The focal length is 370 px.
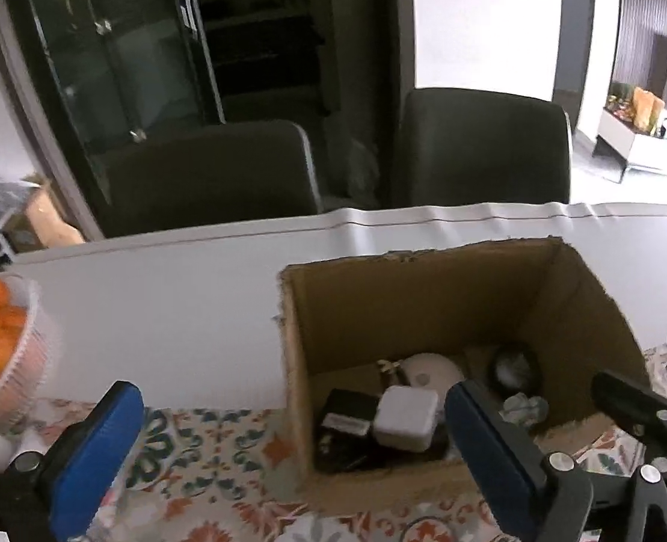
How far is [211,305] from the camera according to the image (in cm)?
43.2

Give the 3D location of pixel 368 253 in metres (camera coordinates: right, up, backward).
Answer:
(0.046, 0.023, -0.480)

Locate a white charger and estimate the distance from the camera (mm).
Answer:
[405,416], 256 mm

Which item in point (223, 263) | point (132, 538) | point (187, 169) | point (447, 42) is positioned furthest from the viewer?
point (447, 42)

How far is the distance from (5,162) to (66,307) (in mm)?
1418

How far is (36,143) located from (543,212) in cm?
175.5

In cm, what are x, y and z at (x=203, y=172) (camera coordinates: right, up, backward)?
(-20.4, 15.9, -54.9)

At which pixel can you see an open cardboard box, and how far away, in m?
(418, 305), 0.294 m

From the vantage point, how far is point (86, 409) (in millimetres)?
328

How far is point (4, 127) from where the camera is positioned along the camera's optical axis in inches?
40.39

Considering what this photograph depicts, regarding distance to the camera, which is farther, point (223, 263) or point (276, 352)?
point (223, 263)

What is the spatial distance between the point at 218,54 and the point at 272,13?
0.559 meters

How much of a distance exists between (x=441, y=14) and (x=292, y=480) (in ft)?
4.338

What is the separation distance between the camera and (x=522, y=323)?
0.332 m

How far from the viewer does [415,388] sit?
27.5cm

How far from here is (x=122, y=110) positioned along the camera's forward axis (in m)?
1.235

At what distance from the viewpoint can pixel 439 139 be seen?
66.2 centimetres

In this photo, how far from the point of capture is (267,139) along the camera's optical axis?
20.96 inches

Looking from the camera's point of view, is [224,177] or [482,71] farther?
[482,71]
